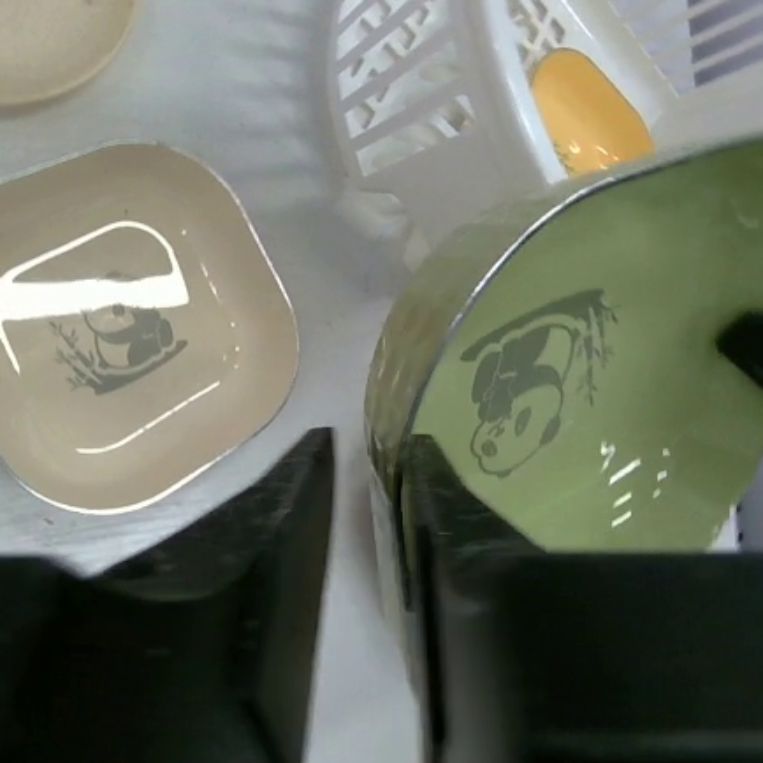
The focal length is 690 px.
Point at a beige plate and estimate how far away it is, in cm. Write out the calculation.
Position in the image: (109, 347)
Opposite edges: (16, 177), (206, 469)
Span in the image = √((206 − 16)² + (469 − 177)²) = 348 px
Real span ≈ 15.7 cm
Distance = focal length × real span ÷ span in the image = 690 × 15.7 ÷ 348 = 31.1 cm
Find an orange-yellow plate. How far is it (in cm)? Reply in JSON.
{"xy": [591, 109], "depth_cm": 48.4}
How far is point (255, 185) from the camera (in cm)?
36.6
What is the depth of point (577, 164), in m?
0.482
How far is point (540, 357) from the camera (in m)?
0.191
